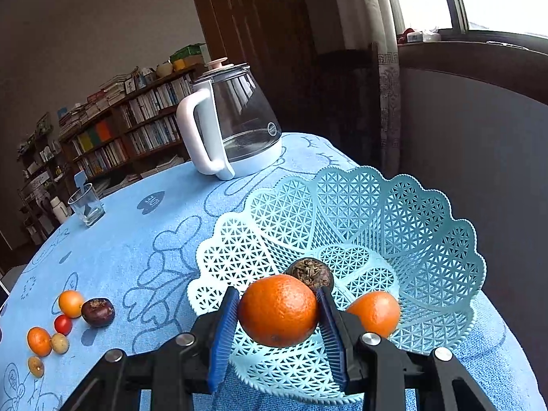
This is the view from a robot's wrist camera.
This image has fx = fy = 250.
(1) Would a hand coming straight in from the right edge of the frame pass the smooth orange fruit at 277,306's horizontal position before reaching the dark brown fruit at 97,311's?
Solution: Yes
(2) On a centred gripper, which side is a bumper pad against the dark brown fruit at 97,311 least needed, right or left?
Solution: Right
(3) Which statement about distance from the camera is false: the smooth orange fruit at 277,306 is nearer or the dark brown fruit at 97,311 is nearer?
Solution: The dark brown fruit is nearer
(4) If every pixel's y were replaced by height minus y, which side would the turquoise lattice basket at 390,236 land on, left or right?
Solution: Right
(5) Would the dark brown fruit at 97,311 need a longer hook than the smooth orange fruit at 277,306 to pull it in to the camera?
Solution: Yes
